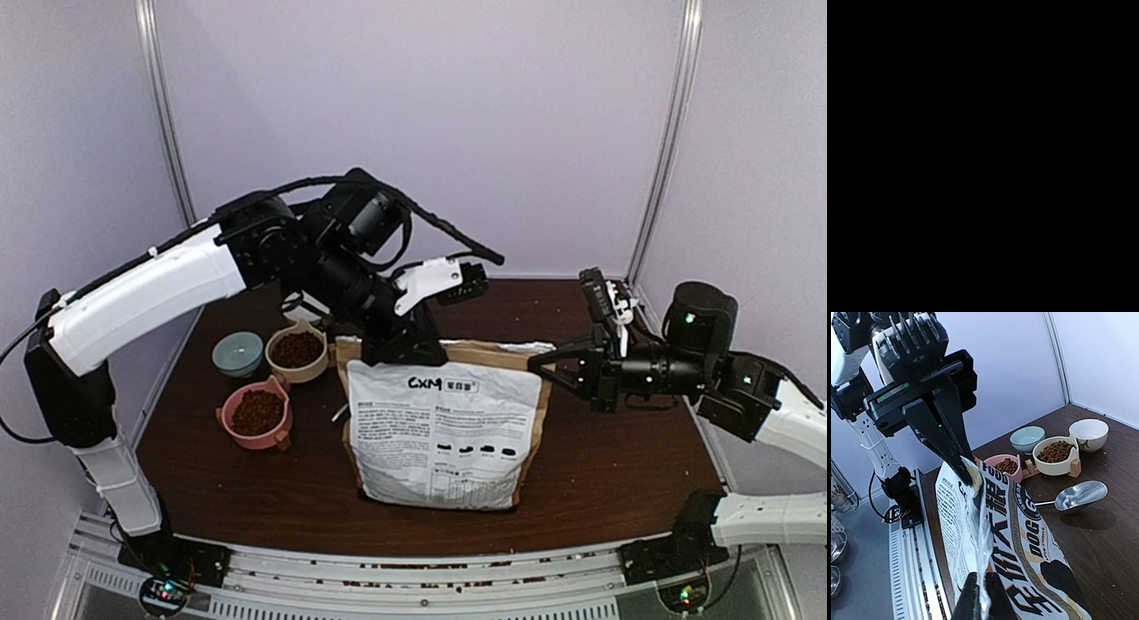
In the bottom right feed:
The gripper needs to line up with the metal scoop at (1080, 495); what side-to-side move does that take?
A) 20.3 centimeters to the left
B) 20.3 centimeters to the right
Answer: B
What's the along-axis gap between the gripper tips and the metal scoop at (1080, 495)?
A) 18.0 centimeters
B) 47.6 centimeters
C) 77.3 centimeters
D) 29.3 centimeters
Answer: D
